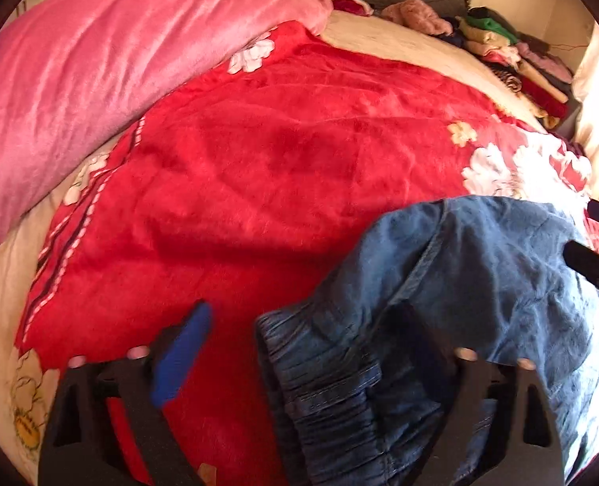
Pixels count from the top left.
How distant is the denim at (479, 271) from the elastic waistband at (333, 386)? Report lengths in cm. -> Best guess: 10.1 cm.
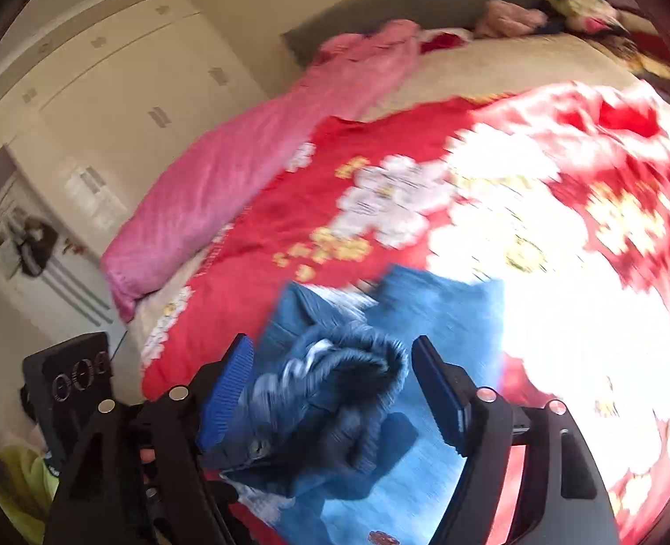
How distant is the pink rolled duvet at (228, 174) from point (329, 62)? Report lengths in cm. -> Best guess: 86.3 cm.
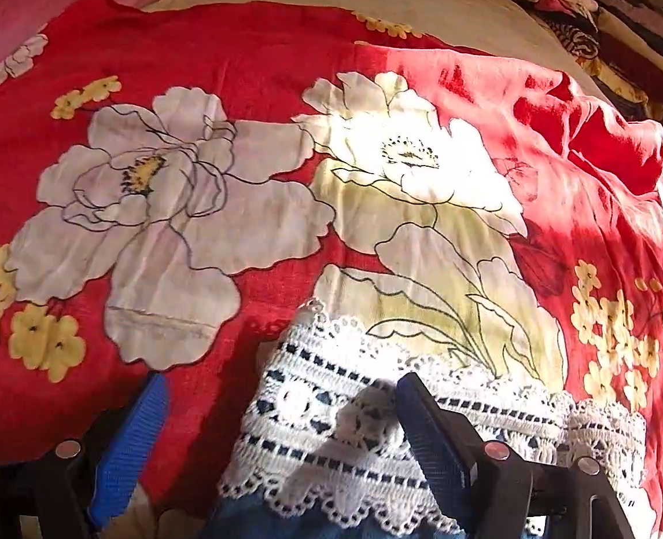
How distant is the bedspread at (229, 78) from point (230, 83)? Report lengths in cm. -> Best guess: 0.5 cm.
